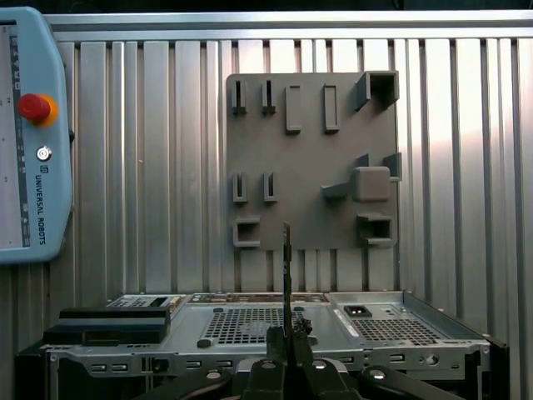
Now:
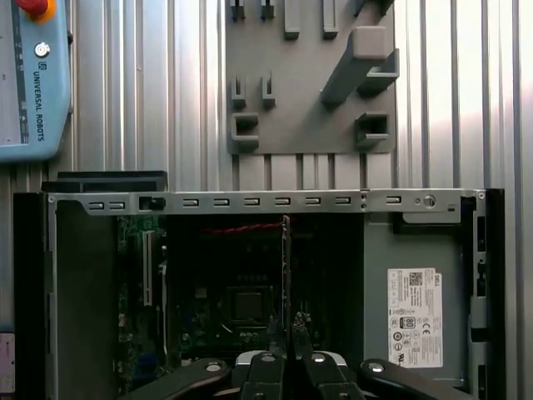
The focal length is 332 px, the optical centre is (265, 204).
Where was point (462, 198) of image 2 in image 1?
[466, 355]
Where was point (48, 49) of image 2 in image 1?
[50, 152]
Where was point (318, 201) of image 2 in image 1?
hidden
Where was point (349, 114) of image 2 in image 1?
[351, 210]
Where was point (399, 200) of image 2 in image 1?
[402, 358]
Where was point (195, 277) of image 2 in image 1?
hidden
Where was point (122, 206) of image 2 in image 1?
[125, 368]
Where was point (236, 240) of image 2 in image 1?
hidden
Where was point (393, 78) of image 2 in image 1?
[395, 182]
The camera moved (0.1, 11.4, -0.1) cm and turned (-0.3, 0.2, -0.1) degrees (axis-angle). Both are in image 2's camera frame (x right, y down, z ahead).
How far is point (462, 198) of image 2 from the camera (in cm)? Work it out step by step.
Match in image 1: (466, 355)
Lens distortion: small
Without the rotation = (466, 355) rotated by (0.3, -0.2, 0.1) degrees = (464, 353)
Parallax in y = 353 - 198 = 155 px
Pixels from centre = 353 - 204 = 149 px
Depth = (focal length * move down - pixels from centre * move ahead) / parallax = (332 * 11.4 - 149 * (-0.1)) / 155 = (3784.8 - (-14.9)) / 155 = 3799.7 / 155 = 24.5 cm
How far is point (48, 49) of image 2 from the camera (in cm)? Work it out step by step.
Match in image 1: (50, 152)
Lens distortion: small
Without the rotation = (50, 152) rotated by (0.3, -0.2, 0.1) degrees = (48, 150)
Parallax in y = 150 - 49 = 101 px
Pixels from centre = 150 - 204 = -54 px
Depth = (focal length * move down - pixels from centre * move ahead) / parallax = (332 * 11.4 - (-54) * (-0.1)) / 101 = (3784.8 - 5.4) / 101 = 3779.4 / 101 = 37.4 cm
